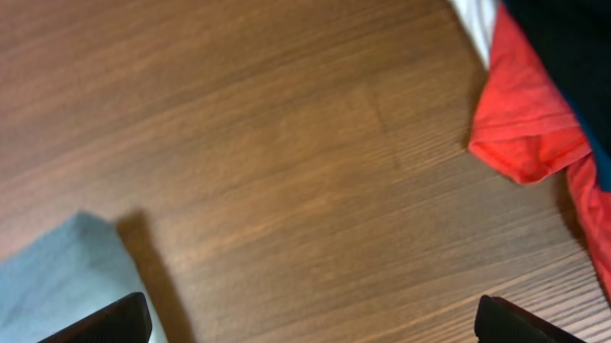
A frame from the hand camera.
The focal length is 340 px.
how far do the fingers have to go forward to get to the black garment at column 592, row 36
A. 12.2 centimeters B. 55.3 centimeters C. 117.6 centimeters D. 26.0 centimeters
D.
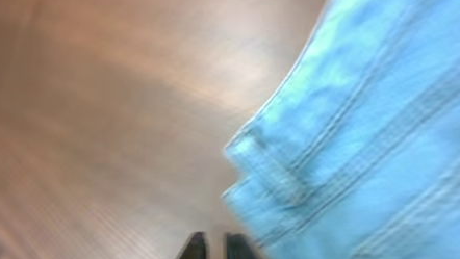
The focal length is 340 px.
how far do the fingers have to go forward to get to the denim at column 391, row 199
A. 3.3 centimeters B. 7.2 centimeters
B.
